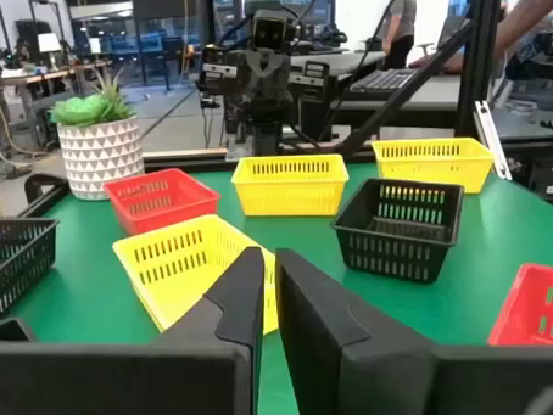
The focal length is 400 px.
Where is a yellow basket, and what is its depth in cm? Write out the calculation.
Position in the image: (290, 185)
Edge pixels: (237, 186), (344, 184)
Apparent span = √((344 − 237)² + (186 − 184)²) = 107 px
True span ≈ 14.2 cm
Distance from the camera = focal length × true span / apparent span = 400 × 14.2 / 107 = 53.1 cm
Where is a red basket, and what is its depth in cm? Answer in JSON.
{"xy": [162, 197], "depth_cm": 60.7}
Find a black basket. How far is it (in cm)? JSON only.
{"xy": [419, 226], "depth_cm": 48.5}
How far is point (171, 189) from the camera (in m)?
0.608
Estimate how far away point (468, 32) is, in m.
0.663
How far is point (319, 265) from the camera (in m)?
0.430
